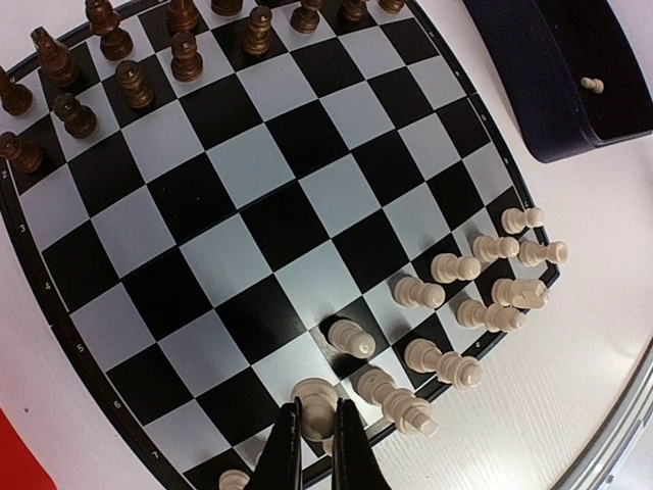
Is point column 198, row 81 less than 0.09 m out from the lens? -> No
What's the camera depth reading for point column 356, row 93? Use meters. -> 0.174
I want to know how far point column 425, row 453 is from the camera. Use meters. -> 0.187
Please tell me the depth of point column 602, row 338 as seen from the camera. Use meters. -> 0.243
What is the Euclidean distance between point column 198, row 81 and point column 499, row 417? Use meters. -> 0.285
Does point column 499, row 417 lie beyond 0.4 m of the camera? -> No
I want to know how far point column 551, row 177 is from the camera. Use meters. -> 0.231
